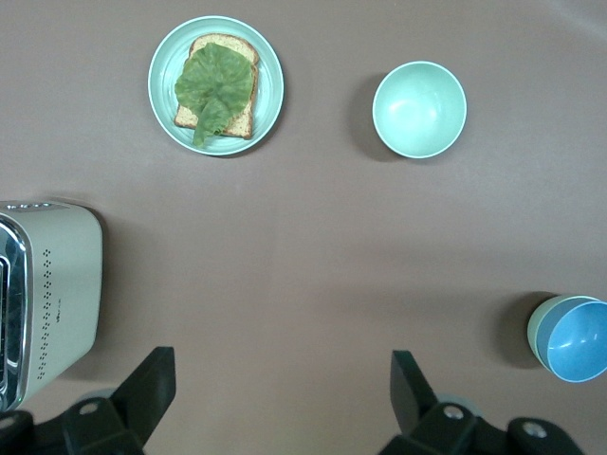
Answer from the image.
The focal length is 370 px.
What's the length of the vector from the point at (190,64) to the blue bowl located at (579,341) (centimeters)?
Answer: 74.9
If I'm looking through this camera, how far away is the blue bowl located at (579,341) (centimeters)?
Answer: 59.5
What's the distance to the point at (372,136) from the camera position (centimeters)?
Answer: 57.7
